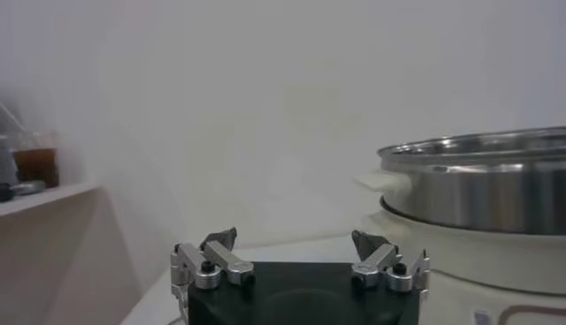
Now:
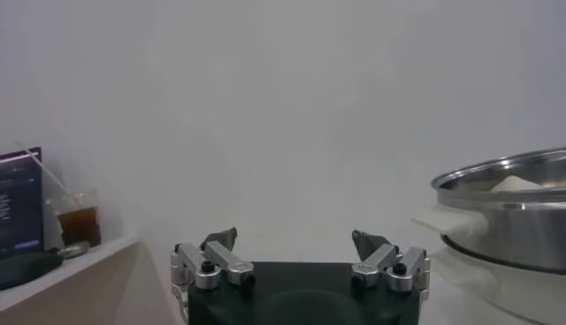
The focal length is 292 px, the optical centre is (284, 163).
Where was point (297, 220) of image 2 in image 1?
[258, 181]
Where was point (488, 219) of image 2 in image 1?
[413, 180]
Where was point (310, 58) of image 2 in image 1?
[286, 22]
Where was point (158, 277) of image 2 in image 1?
[117, 224]
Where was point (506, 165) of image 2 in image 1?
[447, 144]
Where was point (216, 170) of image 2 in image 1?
[182, 124]
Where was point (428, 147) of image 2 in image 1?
[388, 124]
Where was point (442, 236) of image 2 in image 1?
[379, 199]
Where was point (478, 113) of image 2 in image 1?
[438, 97]
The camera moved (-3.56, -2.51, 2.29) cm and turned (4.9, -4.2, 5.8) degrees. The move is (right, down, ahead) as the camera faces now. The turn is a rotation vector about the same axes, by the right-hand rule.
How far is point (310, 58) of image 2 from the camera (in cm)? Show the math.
Same point in image 1: (286, 22)
Lens distortion: small
Corrected for the turn = (286, 22) rotated by (-4.9, 4.2, -5.8) degrees = (294, 51)
Parallax in x = 294 - 310 = -16 px
Pixels from centre = 294 - 284 = 10 px
Depth = (focal length * move right - pixels from centre * move ahead) / parallax = (292 * (-3.56) - 10 * 2.29) / (-16) = (-1039.52 - 22.9) / (-16) = -1062.42 / (-16) = 66.4 cm
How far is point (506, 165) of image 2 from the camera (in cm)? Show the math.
Same point in image 1: (447, 144)
Lens distortion: small
Corrected for the turn = (447, 144) rotated by (-4.9, 4.2, -5.8) degrees = (474, 151)
Parallax in x = 474 - 506 = -32 px
Pixels from centre = 474 - 284 = 190 px
Depth = (focal length * move right - pixels from centre * move ahead) / parallax = (292 * (-3.56) - 190 * 2.29) / (-32) = (-1039.52 - 435.1) / (-32) = -1474.62 / (-32) = 46.1 cm
